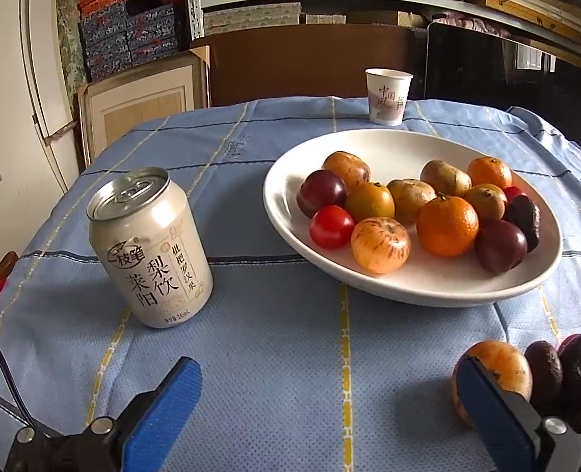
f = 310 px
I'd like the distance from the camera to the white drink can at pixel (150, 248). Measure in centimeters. ~15.5cm.
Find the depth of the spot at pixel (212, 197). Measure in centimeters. ~31.5cm.
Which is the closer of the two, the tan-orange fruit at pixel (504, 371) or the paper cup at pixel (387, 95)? The tan-orange fruit.
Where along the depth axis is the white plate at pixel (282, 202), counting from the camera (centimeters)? ~25.0cm.
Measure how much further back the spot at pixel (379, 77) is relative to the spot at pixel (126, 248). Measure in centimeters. ~25.9cm.
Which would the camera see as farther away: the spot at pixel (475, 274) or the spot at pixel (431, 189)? The spot at pixel (431, 189).
